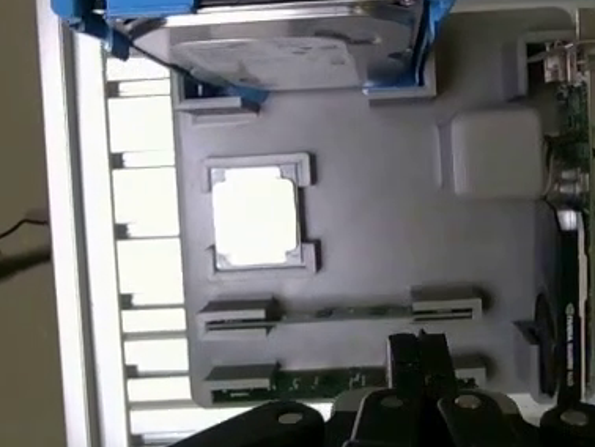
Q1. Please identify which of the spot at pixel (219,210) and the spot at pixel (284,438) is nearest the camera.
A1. It looks like the spot at pixel (284,438) is nearer.

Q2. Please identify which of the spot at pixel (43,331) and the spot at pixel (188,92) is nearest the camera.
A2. It looks like the spot at pixel (188,92) is nearer.

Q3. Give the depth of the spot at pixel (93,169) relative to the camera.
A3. 36.1 cm.

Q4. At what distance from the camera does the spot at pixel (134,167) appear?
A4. Roughly 35.9 cm from the viewpoint.

